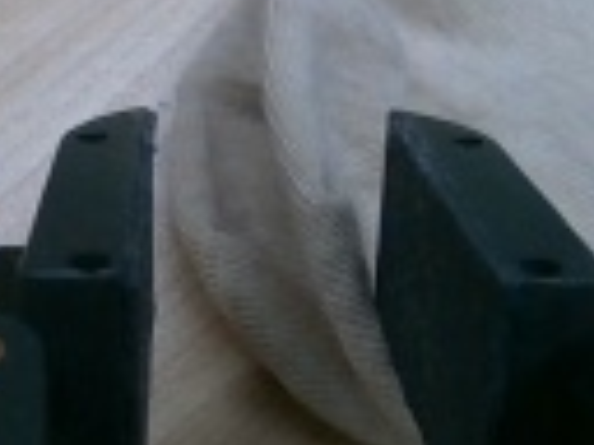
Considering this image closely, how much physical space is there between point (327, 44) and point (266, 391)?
0.05m

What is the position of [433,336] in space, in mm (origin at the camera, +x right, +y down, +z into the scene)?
(11, 10, 89)

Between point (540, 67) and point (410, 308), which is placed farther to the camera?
point (540, 67)

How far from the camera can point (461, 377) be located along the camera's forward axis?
84 mm

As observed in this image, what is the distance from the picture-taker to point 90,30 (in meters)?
0.16

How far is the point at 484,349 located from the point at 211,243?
0.170ft

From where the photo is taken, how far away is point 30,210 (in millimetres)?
141

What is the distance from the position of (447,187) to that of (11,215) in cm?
7.4

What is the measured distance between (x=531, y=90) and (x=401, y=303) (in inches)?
2.17

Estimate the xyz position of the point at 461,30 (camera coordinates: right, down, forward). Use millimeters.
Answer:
(23, -27, 143)

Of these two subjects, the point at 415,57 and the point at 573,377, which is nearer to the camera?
the point at 573,377

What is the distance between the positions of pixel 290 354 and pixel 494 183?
44 mm

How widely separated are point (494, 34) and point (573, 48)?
0.01 meters

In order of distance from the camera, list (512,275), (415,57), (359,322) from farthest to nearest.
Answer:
(415,57) > (359,322) > (512,275)

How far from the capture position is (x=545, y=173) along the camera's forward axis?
133mm

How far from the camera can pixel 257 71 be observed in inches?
5.14

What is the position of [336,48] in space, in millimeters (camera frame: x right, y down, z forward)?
(5, -22, 129)

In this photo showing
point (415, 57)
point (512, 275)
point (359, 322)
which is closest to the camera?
point (512, 275)

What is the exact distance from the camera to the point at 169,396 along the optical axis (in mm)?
133

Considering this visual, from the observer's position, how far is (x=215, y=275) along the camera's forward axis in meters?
0.12

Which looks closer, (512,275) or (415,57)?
(512,275)

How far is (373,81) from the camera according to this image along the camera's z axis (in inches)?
5.13

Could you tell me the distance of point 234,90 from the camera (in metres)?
0.13
